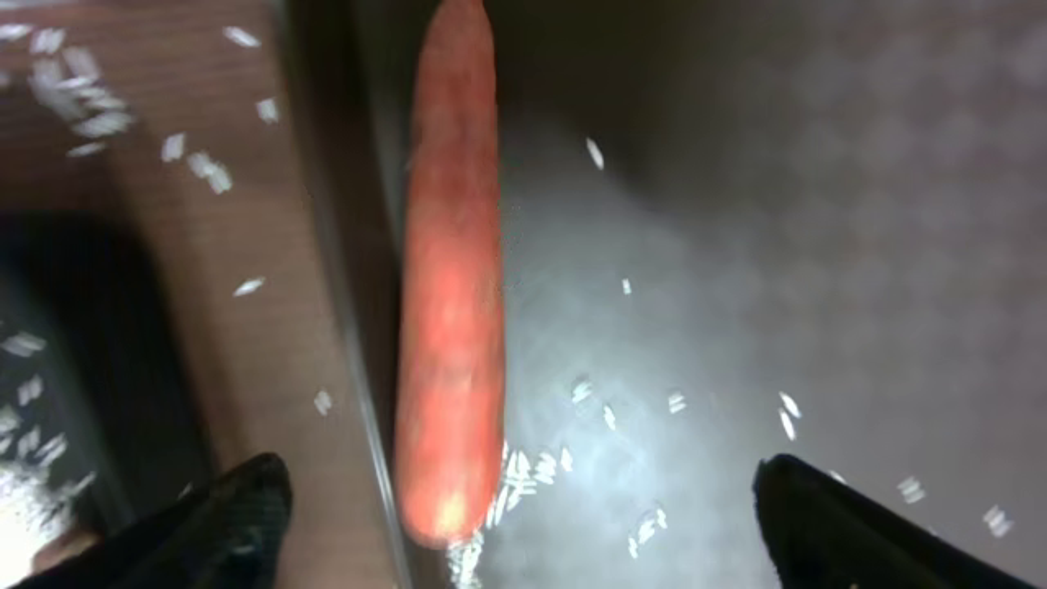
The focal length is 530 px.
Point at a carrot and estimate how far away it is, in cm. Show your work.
Location: (450, 278)
Edge pixels: (402, 271), (501, 275)
Size in pixels = sqrt((501 - 402)**2 + (275 - 271)**2) = 99 px
True size ~ 2.3 cm
Distance from the camera = focal length * true size / size in pixels = 530 * 2.3 / 99 = 12.3 cm
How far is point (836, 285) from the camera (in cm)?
14.4
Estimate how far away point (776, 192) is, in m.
0.136
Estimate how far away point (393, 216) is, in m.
0.137
